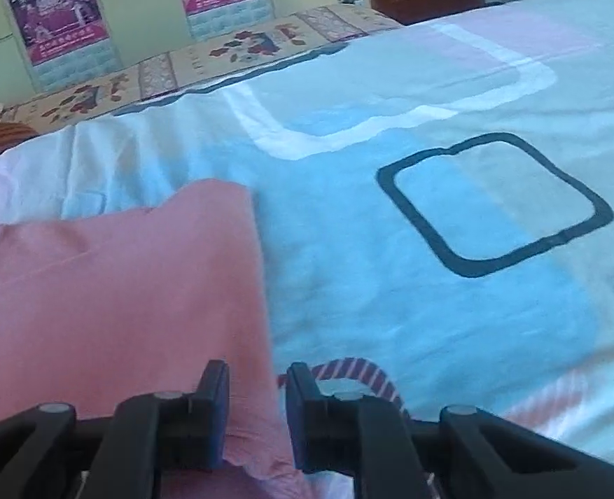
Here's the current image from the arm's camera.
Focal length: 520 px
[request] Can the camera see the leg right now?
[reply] nope
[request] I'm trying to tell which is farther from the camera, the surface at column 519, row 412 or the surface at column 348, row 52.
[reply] the surface at column 348, row 52
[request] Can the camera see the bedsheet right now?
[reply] yep
